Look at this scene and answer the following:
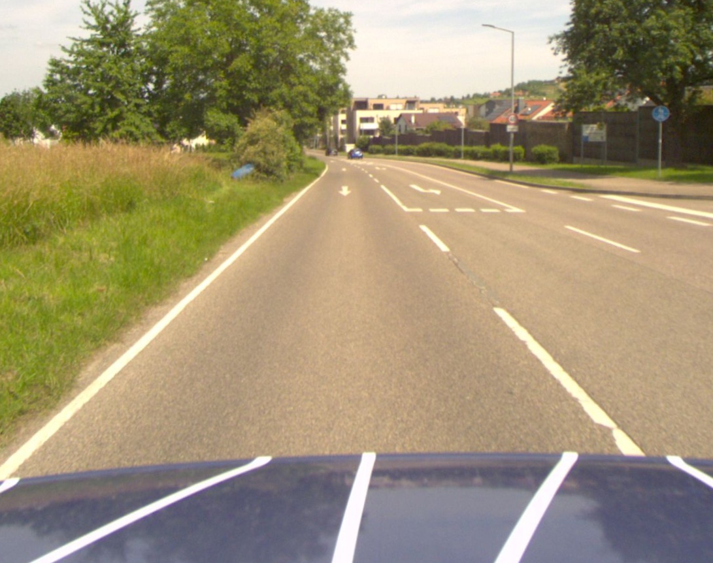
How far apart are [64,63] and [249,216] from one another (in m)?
22.6

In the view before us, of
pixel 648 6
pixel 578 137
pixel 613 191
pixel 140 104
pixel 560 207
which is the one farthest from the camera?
pixel 578 137

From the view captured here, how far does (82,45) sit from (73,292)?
91.3 ft

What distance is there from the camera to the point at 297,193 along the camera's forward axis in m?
21.6

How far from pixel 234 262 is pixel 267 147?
1399 centimetres

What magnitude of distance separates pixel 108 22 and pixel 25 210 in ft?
82.7

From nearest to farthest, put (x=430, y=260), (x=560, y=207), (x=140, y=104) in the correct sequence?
(x=430, y=260), (x=560, y=207), (x=140, y=104)

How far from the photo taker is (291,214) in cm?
1520

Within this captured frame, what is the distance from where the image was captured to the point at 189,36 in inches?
1089

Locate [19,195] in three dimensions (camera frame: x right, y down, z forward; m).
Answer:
(-4.09, -1.07, 7.25)

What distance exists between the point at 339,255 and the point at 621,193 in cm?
1346

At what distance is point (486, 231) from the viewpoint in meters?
11.7

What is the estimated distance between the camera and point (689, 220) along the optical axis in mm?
13494

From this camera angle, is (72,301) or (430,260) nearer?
(72,301)

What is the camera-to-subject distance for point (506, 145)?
1899 inches

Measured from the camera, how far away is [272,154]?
22039 millimetres

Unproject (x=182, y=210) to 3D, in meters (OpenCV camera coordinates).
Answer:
(-3.83, -1.60, 13.13)

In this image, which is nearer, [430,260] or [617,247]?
[430,260]

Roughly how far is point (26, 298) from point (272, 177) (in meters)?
16.8

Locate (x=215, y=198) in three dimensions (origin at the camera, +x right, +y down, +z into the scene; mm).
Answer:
(-3882, -2335, 16356)

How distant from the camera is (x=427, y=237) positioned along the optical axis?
10.8 m

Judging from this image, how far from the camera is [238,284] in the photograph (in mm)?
7685

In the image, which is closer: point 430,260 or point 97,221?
point 430,260
